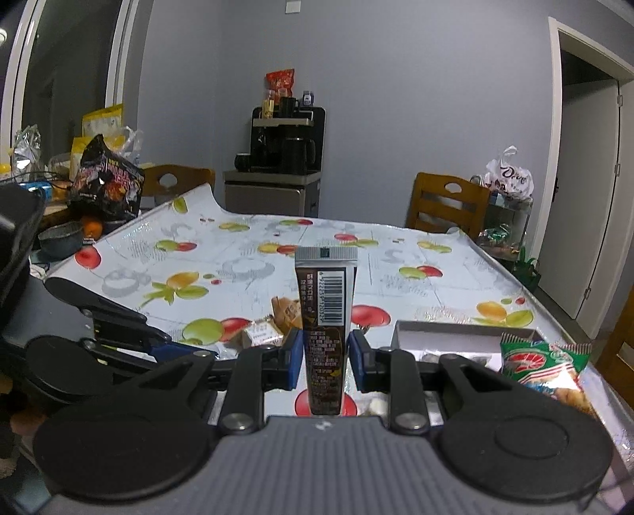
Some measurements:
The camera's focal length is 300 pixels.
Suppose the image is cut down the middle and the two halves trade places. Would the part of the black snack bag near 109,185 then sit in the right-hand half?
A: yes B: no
A
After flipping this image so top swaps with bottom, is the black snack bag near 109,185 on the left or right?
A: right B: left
B
